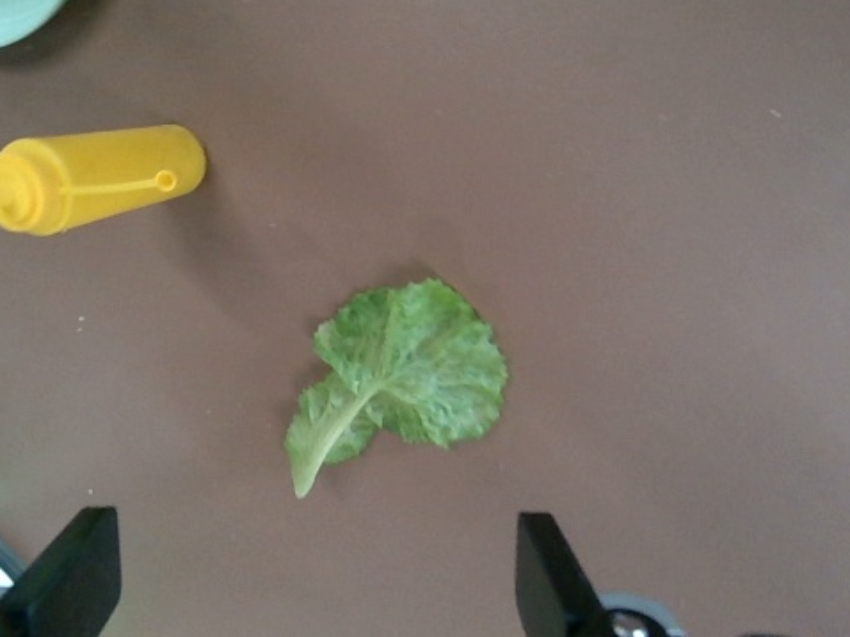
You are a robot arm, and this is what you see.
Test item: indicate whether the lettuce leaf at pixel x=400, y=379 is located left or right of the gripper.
Looks like right.
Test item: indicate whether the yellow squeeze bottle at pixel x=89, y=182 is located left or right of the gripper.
Looks like left.
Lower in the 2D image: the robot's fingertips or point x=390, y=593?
Point x=390, y=593 is lower in the 2D image.
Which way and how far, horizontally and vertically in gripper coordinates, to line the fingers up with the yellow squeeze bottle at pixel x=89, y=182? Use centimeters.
Move the gripper 12.3 cm left and 8.5 cm up.
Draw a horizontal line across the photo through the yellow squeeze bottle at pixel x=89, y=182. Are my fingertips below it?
Yes.
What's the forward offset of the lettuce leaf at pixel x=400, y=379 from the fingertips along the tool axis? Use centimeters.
Around 27.0 cm to go.
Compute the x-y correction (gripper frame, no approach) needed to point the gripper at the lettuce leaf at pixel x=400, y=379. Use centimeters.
The alignment correction needed for the lettuce leaf at pixel x=400, y=379 in the end effector's frame is 3.4 cm right and 3.7 cm down.
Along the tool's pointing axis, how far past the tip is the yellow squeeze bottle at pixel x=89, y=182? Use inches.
7.2 in or so.
